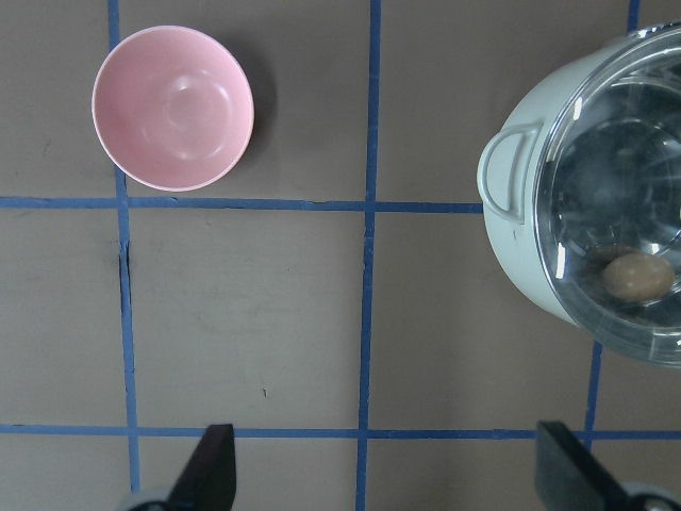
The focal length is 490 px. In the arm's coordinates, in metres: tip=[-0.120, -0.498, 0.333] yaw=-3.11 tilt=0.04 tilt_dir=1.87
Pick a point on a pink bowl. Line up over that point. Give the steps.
Pink bowl: pixel (171, 95)
Spot straight below the gripper: (352, 267)
Error right in the image ≈ -0.167 m
Error up in the image ≈ 0.164 m
Image right, in the arm's axes = (cos(yaw), sin(yaw)) = (cos(-3.11), sin(-3.11)) = (-1.000, -0.032)
Image up, in the arm's axes = (-sin(yaw), cos(yaw)) = (0.032, -1.000)
Move = error right × image right + error up × image up = -0.167 × (-1.000, -0.032) + 0.164 × (0.032, -1.000) = (0.172, -0.159) m
Target = tip + move = (-0.120, -0.498) + (0.172, -0.159) = (0.052, -0.657) m
Distance to move = √(0.172² + (-0.159)²) = 0.234 m
Lined up before moving (within 0.02 m)? 0.234 ≥ 0.02, so no
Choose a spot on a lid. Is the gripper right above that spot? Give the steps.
Lid: pixel (609, 178)
Spot straight below the gripper: (352, 267)
Error right in the image ≈ 0.232 m
Error up in the image ≈ 0.086 m
Image right, in the arm's axes = (cos(yaw), sin(yaw)) = (cos(-3.11), sin(-3.11)) = (-1.000, -0.032)
Image up, in the arm's axes = (-sin(yaw), cos(yaw)) = (0.032, -1.000)
Move = error right × image right + error up × image up = 0.232 × (-1.000, -0.032) + 0.086 × (0.032, -1.000) = (-0.229, -0.093) m
Target = tip + move = (-0.120, -0.498) + (-0.229, -0.093) = (-0.349, -0.591) m
Distance to move = √((-0.229)² + (-0.093)²) = 0.247 m
Lined up (within 0.02 m)? 0.247 ≥ 0.02, so no
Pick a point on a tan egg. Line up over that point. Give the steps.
Tan egg: pixel (636, 277)
Spot straight below the gripper: (352, 267)
Error right in the image ≈ 0.242 m
Error up in the image ≈ 0.001 m
Image right, in the arm's axes = (cos(yaw), sin(yaw)) = (cos(-3.11), sin(-3.11)) = (-1.000, -0.032)
Image up, in the arm's axes = (-sin(yaw), cos(yaw)) = (0.032, -1.000)
Move = error right × image right + error up × image up = 0.242 × (-1.000, -0.032) + 0.001 × (0.032, -1.000) = (-0.242, -0.009) m
Target = tip + move = (-0.120, -0.498) + (-0.242, -0.009) = (-0.362, -0.507) m
Distance to move = √((-0.242)² + (-0.009)²) = 0.242 m
Lined up before moving (within 0.02 m)? 0.242 ≥ 0.02, so no
